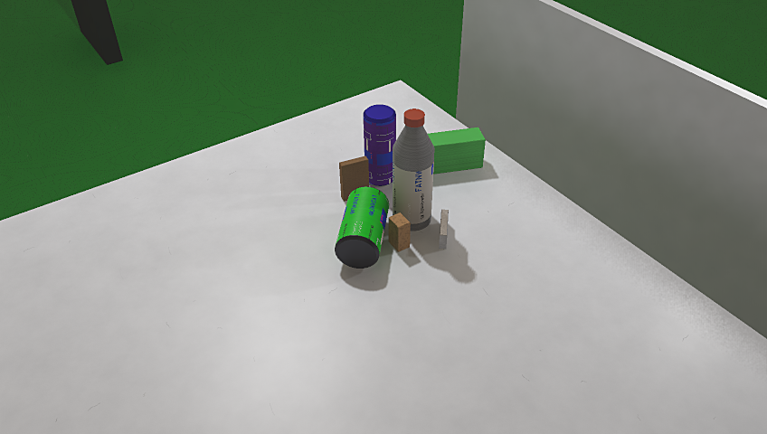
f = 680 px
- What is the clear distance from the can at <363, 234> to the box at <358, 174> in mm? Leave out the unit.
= 39
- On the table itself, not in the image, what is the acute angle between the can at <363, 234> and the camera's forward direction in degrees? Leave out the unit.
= 8
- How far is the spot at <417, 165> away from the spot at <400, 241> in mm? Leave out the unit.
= 121
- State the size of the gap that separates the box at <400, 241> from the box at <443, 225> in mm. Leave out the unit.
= 44
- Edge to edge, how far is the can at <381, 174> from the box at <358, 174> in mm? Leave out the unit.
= 15
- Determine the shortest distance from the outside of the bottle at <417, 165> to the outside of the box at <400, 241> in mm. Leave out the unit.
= 18
